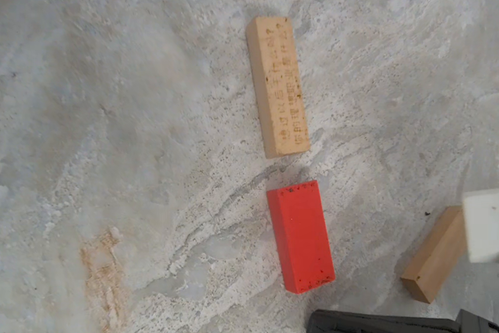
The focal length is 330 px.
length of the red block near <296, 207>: 5.8cm
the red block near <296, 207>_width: 3.1cm
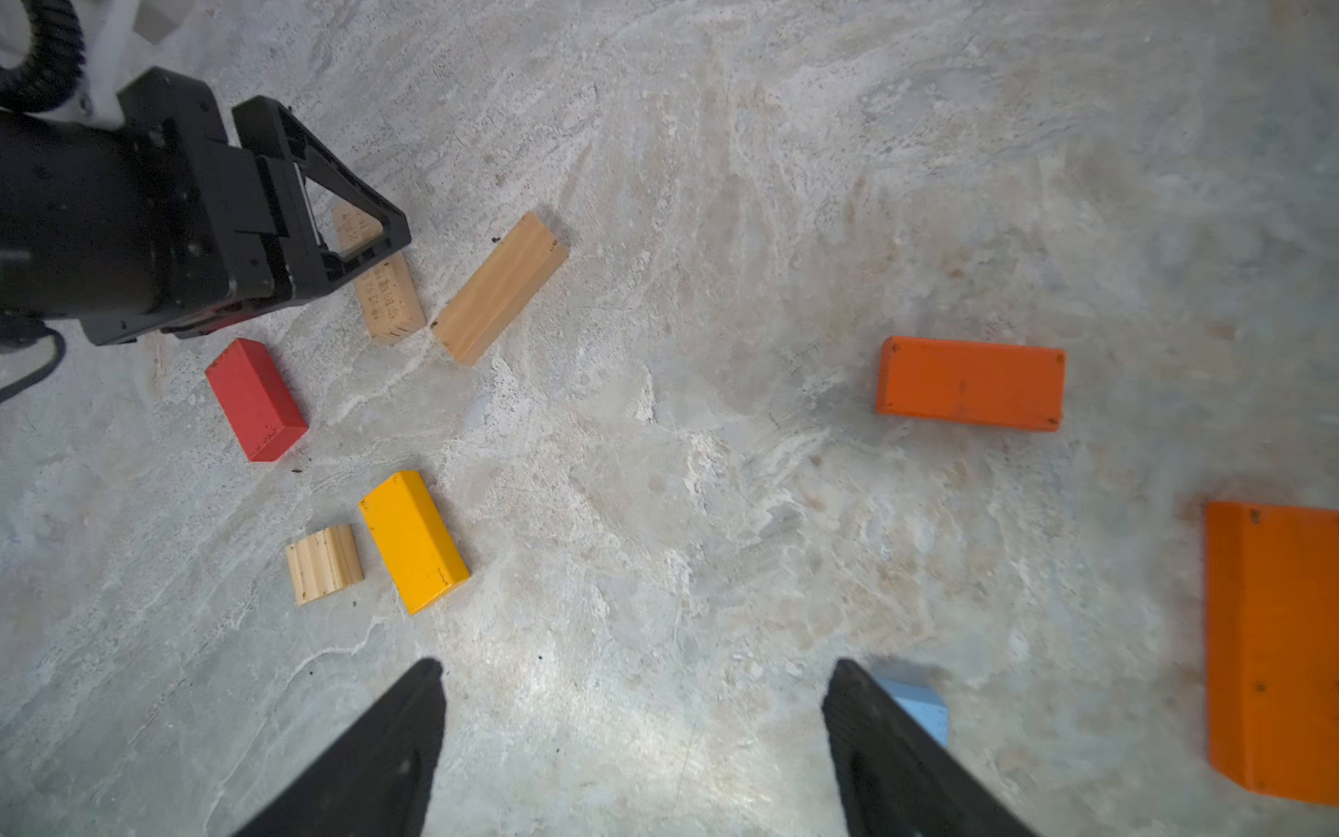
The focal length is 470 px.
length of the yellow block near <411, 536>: 6.0cm
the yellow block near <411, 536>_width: 3.4cm
